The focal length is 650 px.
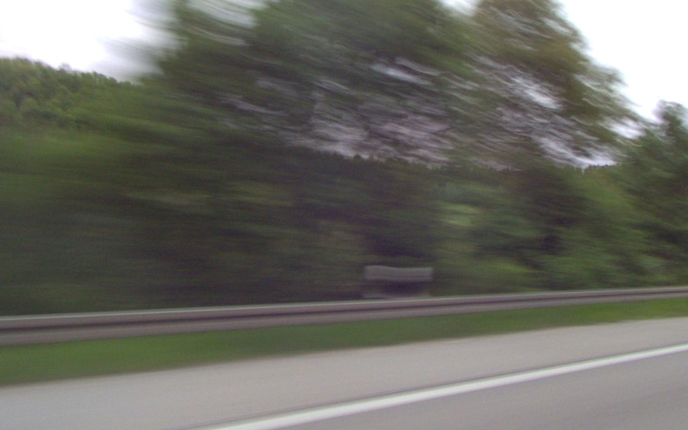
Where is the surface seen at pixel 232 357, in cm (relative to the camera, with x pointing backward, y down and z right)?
(-944, 201, -162)

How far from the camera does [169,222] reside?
14.3 meters

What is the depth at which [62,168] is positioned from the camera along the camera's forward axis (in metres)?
12.8

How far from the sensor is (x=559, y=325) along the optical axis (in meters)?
14.5

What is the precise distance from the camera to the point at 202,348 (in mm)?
9698

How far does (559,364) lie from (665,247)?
2088 cm

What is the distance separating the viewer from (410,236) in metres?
18.2

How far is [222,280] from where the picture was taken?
14200 mm

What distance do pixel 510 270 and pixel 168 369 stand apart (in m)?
13.6

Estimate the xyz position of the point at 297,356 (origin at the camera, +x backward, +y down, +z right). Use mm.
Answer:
(-9737, 2056, -704)

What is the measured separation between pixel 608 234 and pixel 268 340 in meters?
19.1

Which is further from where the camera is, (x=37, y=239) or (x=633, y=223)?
(x=633, y=223)

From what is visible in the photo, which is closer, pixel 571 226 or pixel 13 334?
pixel 13 334

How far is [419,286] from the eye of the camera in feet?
62.1

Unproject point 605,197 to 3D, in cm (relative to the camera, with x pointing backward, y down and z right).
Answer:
(-2442, -61, 980)

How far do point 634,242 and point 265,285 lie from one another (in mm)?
16183

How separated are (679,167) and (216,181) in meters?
21.6

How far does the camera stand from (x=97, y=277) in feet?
47.0

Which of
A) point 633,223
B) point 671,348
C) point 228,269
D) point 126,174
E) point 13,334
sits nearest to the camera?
point 13,334

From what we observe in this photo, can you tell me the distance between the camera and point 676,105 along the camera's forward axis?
1127 inches

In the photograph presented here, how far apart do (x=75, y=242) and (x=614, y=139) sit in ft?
65.0

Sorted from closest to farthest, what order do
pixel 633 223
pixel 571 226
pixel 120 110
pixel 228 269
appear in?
pixel 120 110 < pixel 228 269 < pixel 571 226 < pixel 633 223

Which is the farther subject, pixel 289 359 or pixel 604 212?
pixel 604 212
